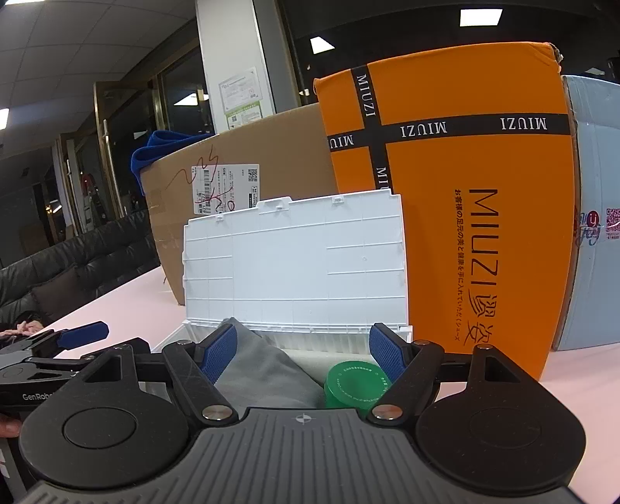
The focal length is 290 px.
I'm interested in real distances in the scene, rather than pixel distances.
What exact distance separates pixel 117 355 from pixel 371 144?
21.7 cm

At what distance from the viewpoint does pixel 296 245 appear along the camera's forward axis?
22.9 cm

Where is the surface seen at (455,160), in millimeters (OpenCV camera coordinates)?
(112, -71, 179)

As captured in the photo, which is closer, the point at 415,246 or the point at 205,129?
the point at 415,246

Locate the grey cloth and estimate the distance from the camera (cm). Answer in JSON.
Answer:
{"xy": [267, 368], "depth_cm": 20.5}

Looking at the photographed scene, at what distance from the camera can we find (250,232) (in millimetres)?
246

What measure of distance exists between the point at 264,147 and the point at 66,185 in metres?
4.556

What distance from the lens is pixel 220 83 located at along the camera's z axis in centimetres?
163.1

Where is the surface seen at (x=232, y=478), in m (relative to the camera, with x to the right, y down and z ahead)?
(-0.012, 0.037, 0.038)

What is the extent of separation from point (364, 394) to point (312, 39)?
3.617 m

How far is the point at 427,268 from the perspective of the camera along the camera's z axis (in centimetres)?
22.6

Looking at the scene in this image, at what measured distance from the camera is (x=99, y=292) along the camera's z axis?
158.6 cm

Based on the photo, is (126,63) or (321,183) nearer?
(321,183)

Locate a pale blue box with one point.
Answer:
[597, 217]

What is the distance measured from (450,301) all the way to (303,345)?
131 mm

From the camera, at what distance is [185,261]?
0.273 m

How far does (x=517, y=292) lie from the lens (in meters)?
0.183

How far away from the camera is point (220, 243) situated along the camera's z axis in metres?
0.258

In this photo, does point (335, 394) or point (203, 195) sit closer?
point (335, 394)
